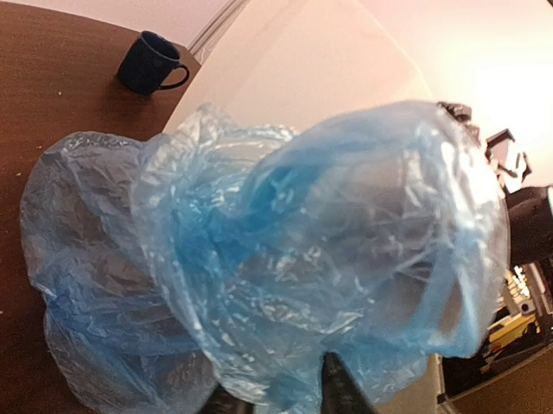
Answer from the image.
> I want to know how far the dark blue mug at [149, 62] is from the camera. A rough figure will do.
The distance between the lens and the dark blue mug at [149, 62] is 39 cm.
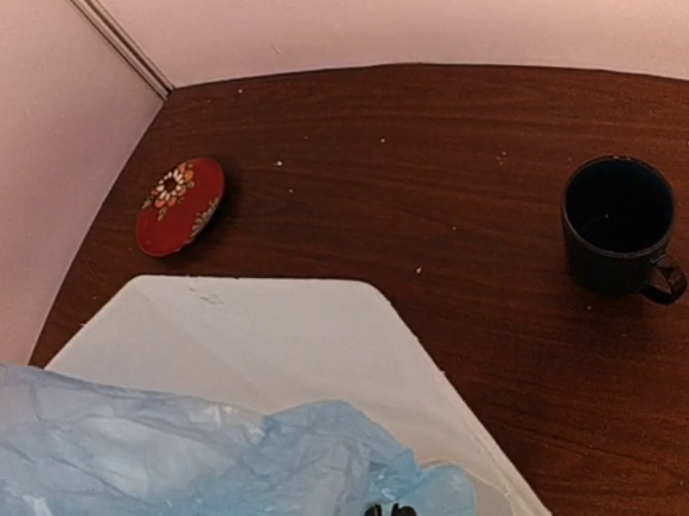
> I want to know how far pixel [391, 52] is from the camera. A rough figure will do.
The distance between the lens and pixel [391, 52] is 59 cm.
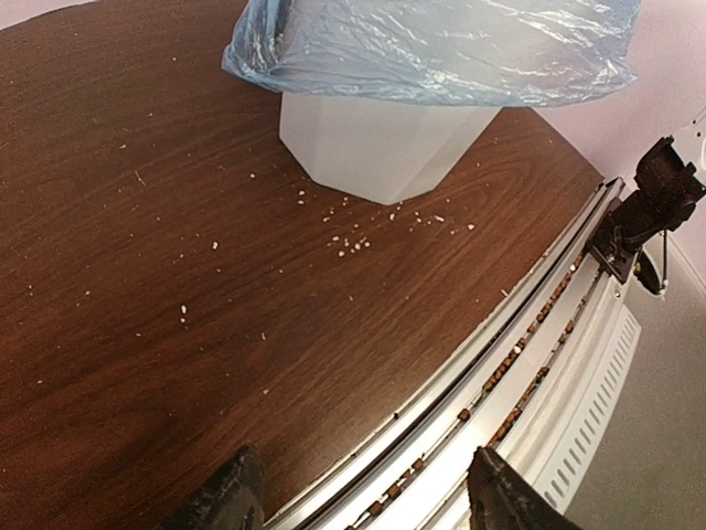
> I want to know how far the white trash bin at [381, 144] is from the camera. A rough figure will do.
The distance between the lens and the white trash bin at [381, 144] is 24 cm.
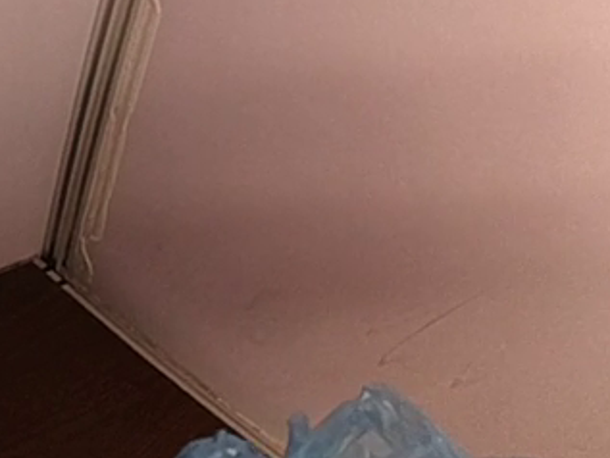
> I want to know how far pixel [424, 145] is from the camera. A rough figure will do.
The distance between the lens and pixel [424, 145] is 55 cm.
